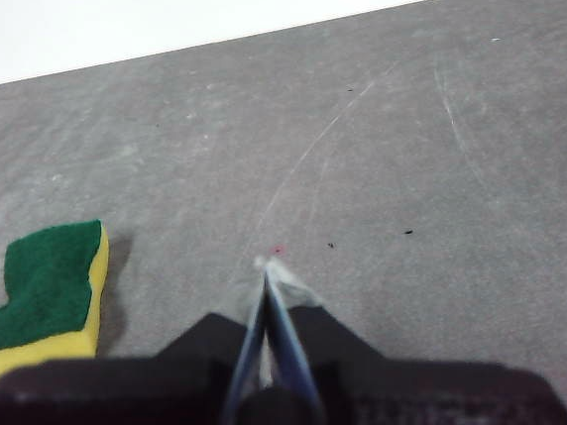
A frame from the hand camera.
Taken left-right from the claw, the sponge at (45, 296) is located 0.131 meters to the left.
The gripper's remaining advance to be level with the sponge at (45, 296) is 0.110 meters.
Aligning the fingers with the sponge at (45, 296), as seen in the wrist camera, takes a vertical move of 0.086 meters down.
